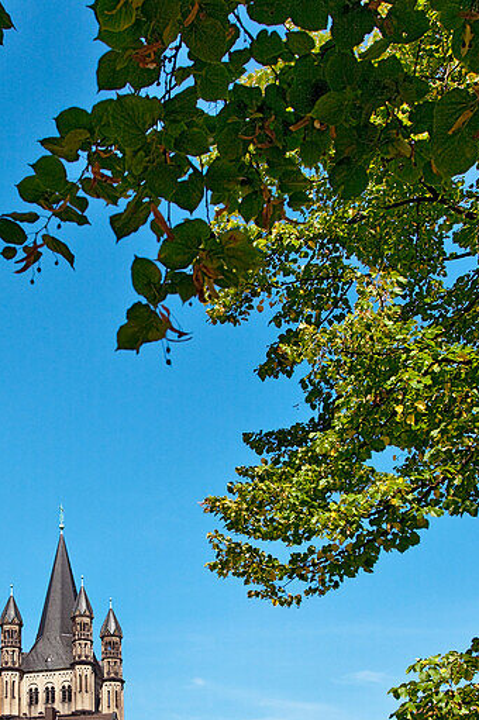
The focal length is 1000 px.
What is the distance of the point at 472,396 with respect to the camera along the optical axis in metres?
10.5

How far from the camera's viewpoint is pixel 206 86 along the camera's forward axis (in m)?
3.41

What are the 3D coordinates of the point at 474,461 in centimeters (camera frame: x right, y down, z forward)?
(247, 109, 1093)

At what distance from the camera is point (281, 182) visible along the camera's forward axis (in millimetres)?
3944

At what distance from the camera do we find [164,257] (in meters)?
3.39

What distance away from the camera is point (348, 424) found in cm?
1150

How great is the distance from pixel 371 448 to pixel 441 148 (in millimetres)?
7936

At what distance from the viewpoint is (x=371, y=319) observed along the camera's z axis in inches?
503

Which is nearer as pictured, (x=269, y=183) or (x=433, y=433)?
(x=269, y=183)

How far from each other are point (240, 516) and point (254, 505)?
0.96ft

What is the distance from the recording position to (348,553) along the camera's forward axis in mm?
11543

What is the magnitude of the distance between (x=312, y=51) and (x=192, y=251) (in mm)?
829

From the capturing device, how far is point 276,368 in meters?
15.1

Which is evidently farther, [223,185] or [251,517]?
[251,517]

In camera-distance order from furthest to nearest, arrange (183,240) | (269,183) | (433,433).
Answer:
1. (433,433)
2. (269,183)
3. (183,240)

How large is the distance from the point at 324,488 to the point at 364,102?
8539mm

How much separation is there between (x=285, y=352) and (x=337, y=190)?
10604 mm

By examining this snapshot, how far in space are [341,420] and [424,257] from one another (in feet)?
7.50

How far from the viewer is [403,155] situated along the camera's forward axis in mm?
3811

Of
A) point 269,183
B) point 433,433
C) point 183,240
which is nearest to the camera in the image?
point 183,240

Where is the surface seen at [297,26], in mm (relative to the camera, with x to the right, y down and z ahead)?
(184, -1096, 3402)

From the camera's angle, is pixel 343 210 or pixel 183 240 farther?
pixel 343 210

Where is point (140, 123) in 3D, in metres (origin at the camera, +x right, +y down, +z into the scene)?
(-0.33, -0.76, 3.27)
